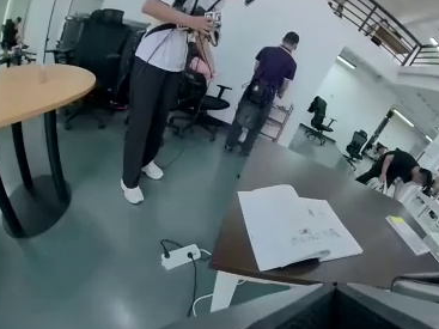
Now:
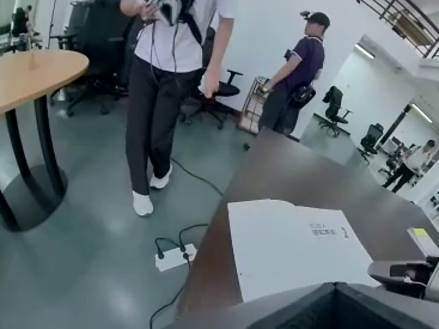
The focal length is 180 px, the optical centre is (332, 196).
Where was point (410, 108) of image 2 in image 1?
[393, 113]
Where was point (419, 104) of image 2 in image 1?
[400, 110]
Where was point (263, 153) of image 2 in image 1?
[260, 158]
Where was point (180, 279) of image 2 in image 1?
[186, 277]
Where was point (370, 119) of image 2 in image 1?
[354, 126]
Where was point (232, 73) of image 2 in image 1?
[222, 88]
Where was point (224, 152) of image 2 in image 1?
[217, 163]
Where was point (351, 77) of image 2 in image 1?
[333, 87]
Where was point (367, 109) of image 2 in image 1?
[351, 117]
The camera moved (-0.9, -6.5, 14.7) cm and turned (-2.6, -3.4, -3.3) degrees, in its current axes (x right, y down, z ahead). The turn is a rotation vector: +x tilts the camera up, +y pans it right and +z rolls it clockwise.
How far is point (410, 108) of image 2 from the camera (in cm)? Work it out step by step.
Match in image 1: (393, 113)
Lens distortion: too large to triangulate
Estimated depth ≈ 523.9 cm
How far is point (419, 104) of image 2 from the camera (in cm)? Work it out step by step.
Match in image 1: (400, 110)
Lens distortion: too large to triangulate
Estimated depth ≈ 514.0 cm
